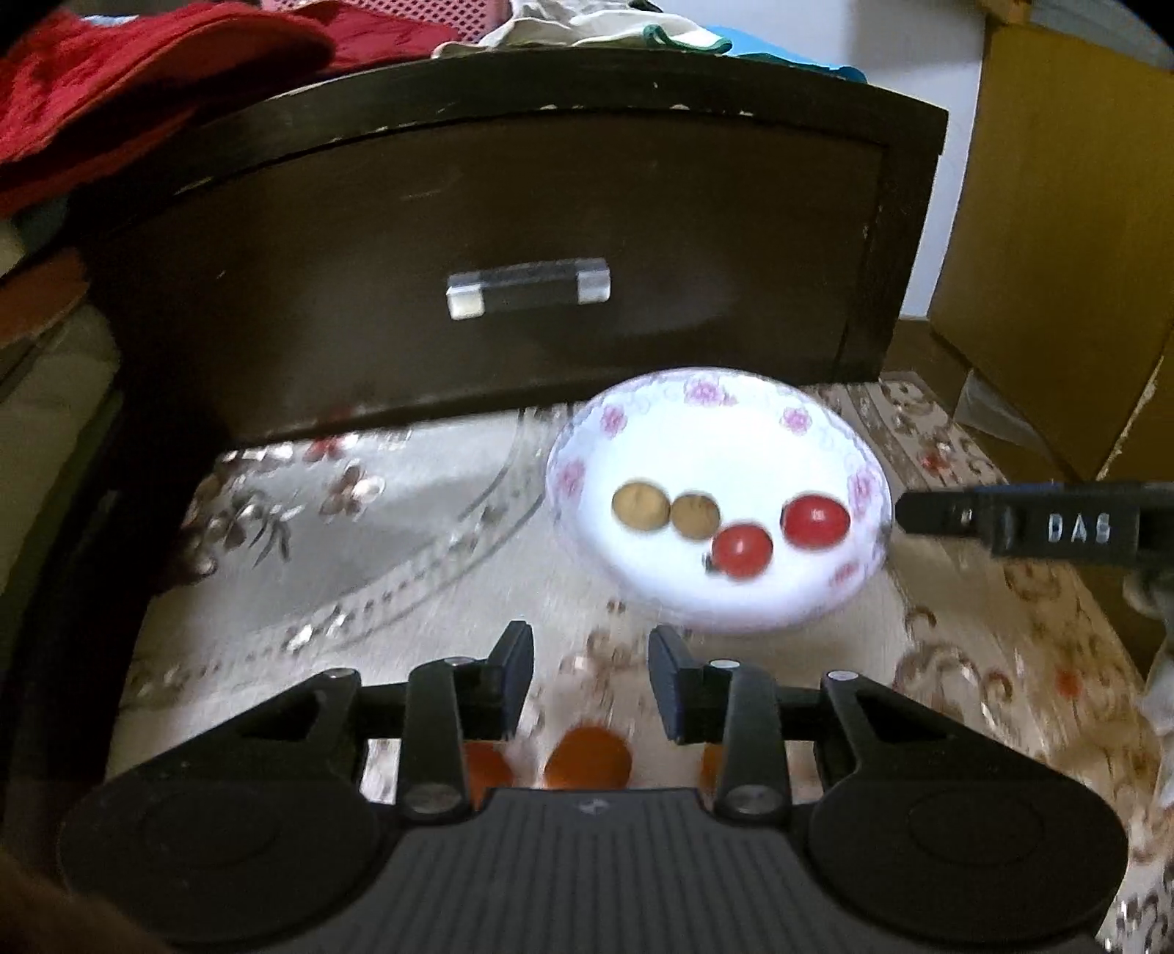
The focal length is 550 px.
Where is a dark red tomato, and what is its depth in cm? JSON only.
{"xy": [817, 521], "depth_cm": 24.9}
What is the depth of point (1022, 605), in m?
0.235
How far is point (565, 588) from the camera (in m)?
0.265
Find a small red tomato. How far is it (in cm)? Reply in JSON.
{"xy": [743, 548], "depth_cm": 24.2}
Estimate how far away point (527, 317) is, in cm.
30.6
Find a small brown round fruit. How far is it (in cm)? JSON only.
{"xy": [637, 505], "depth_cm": 26.2}
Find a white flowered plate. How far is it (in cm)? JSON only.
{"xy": [739, 439], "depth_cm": 31.7}
